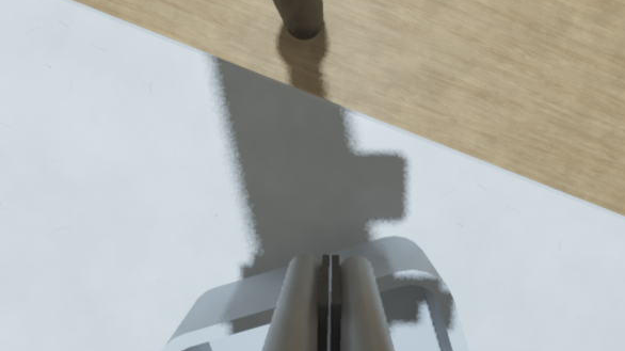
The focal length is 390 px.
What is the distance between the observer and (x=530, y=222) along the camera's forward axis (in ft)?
0.71

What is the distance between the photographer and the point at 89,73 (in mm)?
212

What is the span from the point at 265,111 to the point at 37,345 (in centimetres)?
19.9

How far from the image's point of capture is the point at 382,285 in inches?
6.87

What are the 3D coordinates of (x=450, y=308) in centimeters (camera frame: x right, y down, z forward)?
(6.2, 6.0, 17.5)

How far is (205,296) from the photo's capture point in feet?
0.73

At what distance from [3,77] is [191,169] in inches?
4.45

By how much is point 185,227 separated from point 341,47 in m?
0.76

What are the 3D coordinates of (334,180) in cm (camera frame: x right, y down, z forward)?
(1.2, 0.3, 21.6)

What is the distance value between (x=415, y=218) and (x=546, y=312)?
94mm

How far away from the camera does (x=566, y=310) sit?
0.22 metres

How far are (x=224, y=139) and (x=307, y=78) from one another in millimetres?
731

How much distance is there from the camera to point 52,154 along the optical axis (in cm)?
22.0

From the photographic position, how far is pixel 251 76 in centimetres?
20.9

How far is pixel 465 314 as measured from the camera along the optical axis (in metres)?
0.23

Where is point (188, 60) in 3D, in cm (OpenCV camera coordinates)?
(-6.6, -6.2, 20.9)

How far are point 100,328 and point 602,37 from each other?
108.7 centimetres

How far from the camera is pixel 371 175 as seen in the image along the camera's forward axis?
215 millimetres
